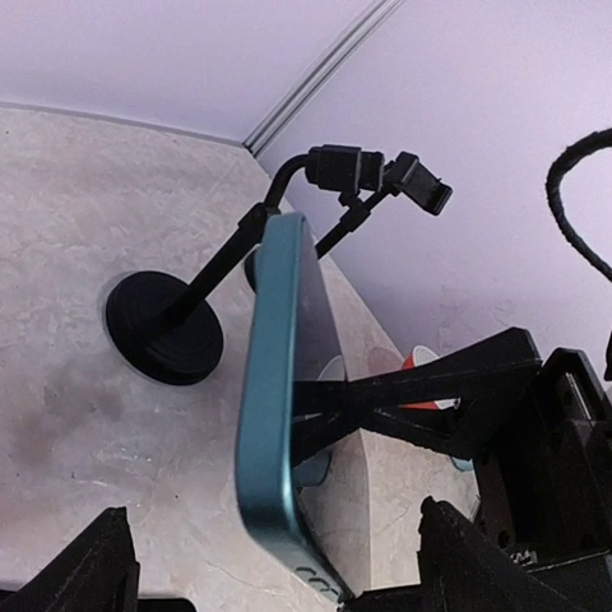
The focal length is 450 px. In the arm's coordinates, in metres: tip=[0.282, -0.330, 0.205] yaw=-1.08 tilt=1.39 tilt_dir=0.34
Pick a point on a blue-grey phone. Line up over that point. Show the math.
Blue-grey phone: at (283, 504)
Spot straight below the gripper: (53, 610)
Offset right in the picture ≈ -0.028 m (measured parallel to the ground, though from here the point appears right of the landing spot)
Offset up in the picture ≈ -0.014 m (measured parallel to the ground, though from here the point appears above the landing spot)
Picture right, in the arm's axes = (cos(yaw), sin(yaw)) = (cos(-1.08), sin(-1.08)) = (0.471, -0.882)
Picture up, in the arm's axes = (-sin(yaw), cos(yaw)) = (0.882, 0.471)
Move = offset right × picture right + offset up × picture up = -0.028 × (0.471, -0.882) + (-0.014) × (0.882, 0.471) = (-0.026, 0.018) m
Goal = tip + move = (0.282, -0.330) + (-0.026, 0.018) = (0.256, -0.312) m
Length of the move = √((-0.026)² + 0.018²) = 0.032 m
Already lined up (within 0.02 m)? 0.032 ≥ 0.02, so no
